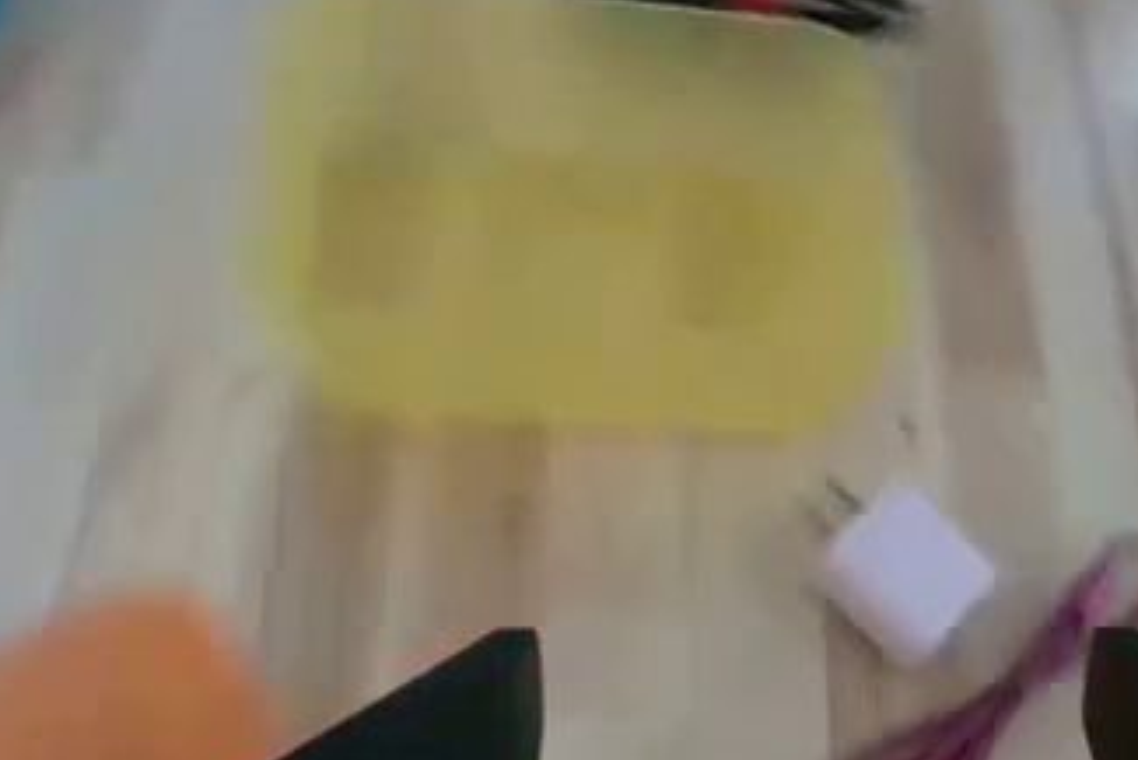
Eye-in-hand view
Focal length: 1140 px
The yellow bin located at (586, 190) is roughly 13.3 centimetres across.
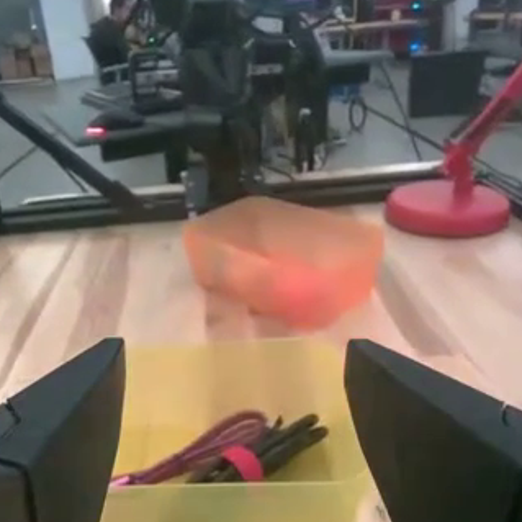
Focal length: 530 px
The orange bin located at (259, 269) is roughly 19.9 centimetres across.
